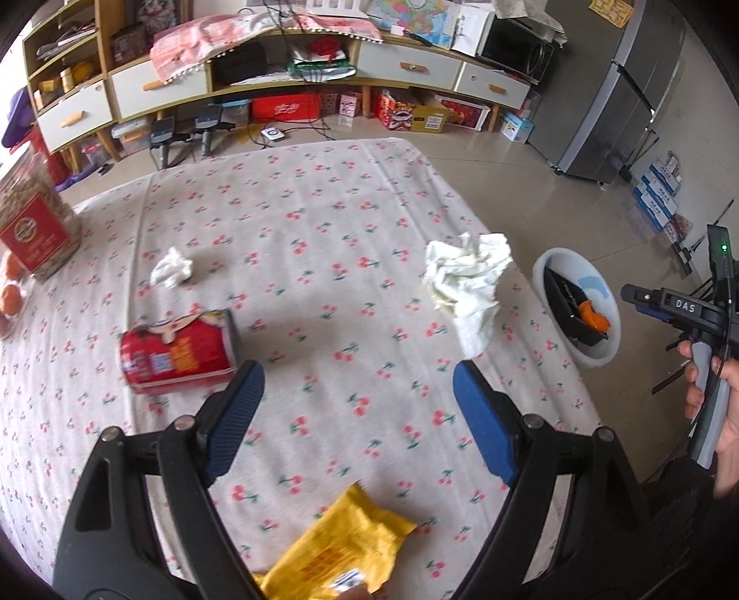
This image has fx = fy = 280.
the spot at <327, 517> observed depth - 135 mm
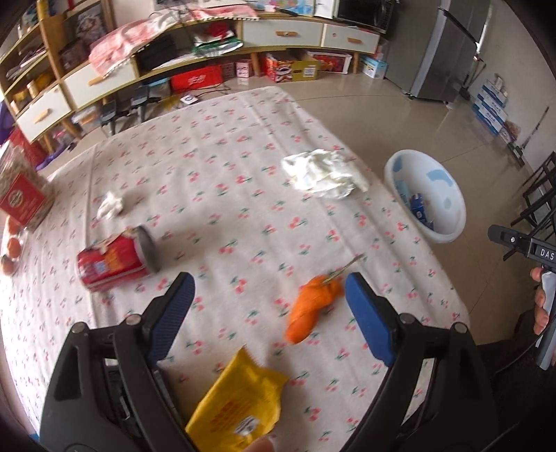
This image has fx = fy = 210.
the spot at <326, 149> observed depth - 303 mm
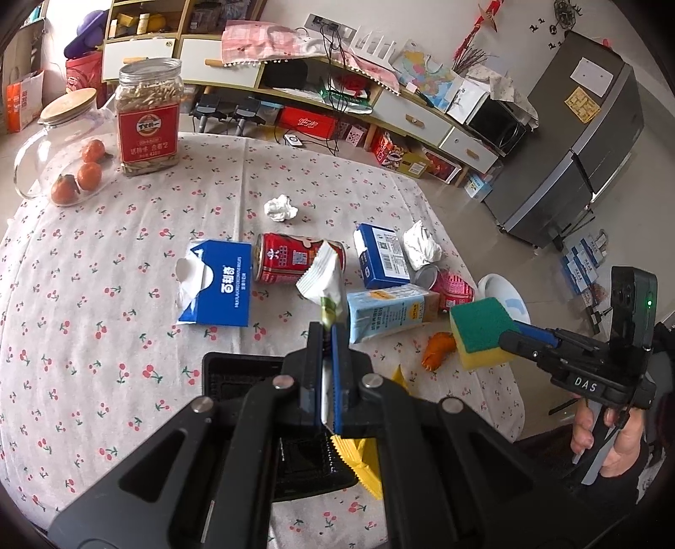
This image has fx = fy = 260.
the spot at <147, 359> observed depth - 172 mm
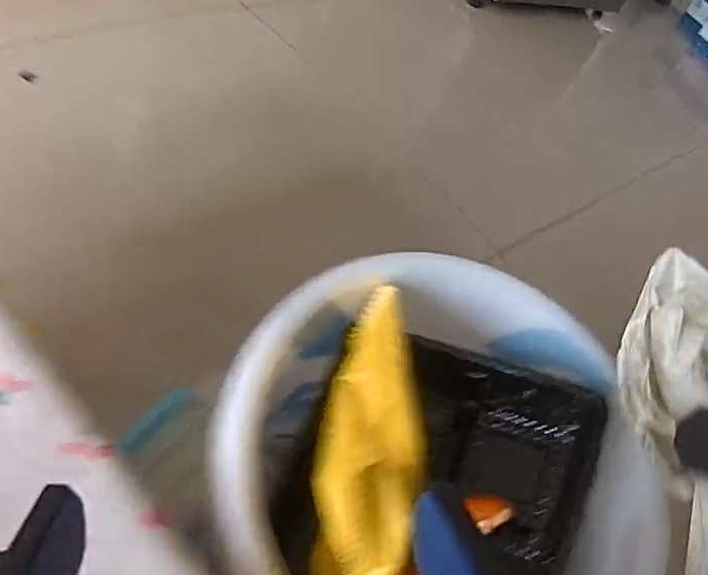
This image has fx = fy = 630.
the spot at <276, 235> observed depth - 698 mm
